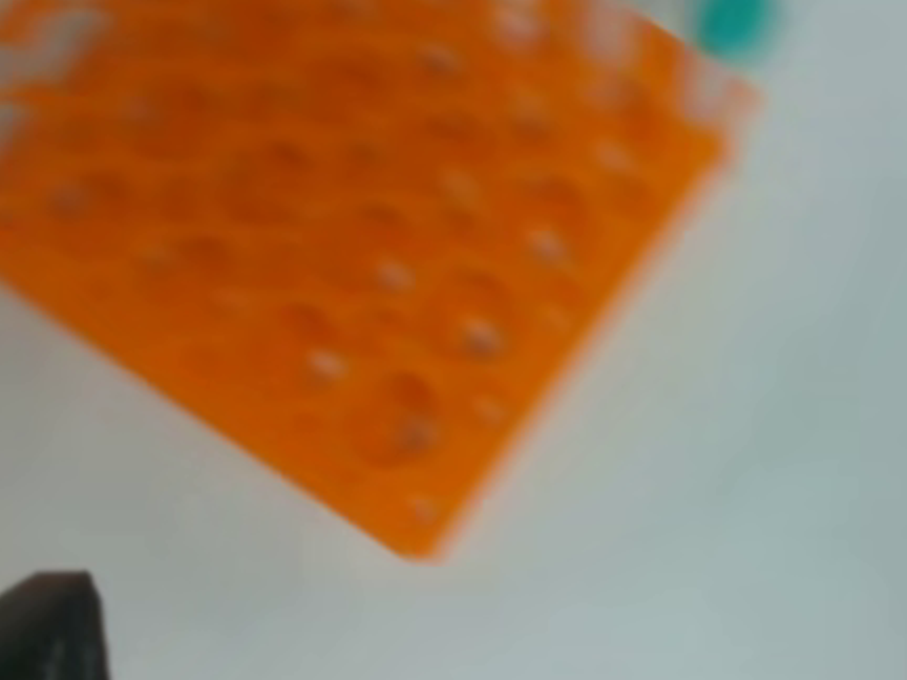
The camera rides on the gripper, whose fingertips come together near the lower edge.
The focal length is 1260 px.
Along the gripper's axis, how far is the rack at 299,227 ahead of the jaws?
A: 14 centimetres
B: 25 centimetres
B: 25 centimetres
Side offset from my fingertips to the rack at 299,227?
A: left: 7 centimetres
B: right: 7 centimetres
A: left: 7 centimetres
